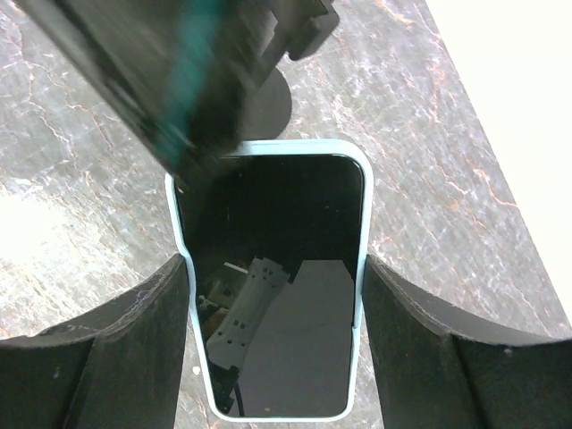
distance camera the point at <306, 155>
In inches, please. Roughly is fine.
About 5 inches
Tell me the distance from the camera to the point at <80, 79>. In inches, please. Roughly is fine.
About 13 inches
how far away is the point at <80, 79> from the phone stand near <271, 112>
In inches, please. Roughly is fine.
About 8 inches
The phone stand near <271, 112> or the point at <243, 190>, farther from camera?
The phone stand near <271, 112>
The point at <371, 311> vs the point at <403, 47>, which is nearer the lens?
The point at <371, 311>
